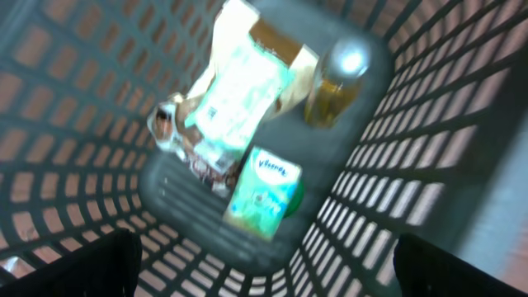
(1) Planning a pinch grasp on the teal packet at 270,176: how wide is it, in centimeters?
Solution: 4.9 cm
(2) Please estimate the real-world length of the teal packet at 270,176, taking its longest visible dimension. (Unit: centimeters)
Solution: 7.1 cm
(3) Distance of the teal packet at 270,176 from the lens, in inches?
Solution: 9.5 in
